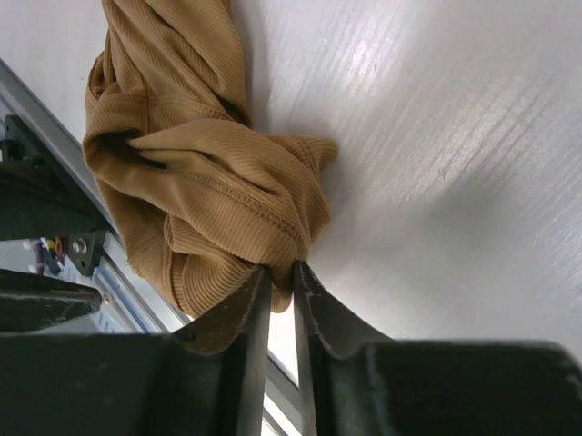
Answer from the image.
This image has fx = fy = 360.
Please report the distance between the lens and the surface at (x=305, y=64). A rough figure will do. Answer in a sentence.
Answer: The depth of the surface at (x=305, y=64) is 17 centimetres.
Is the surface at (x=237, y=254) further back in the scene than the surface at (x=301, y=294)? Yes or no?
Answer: yes
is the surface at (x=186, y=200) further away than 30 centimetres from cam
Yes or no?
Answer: no
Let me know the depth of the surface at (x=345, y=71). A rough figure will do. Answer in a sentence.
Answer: From where the picture was taken, the surface at (x=345, y=71) is about 16 centimetres away.
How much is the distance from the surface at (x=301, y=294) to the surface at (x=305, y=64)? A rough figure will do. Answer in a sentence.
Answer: The direct distance between the surface at (x=301, y=294) and the surface at (x=305, y=64) works out to 11 centimetres.
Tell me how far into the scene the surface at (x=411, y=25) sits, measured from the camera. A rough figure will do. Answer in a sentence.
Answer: The surface at (x=411, y=25) has a depth from the camera of 14 centimetres.
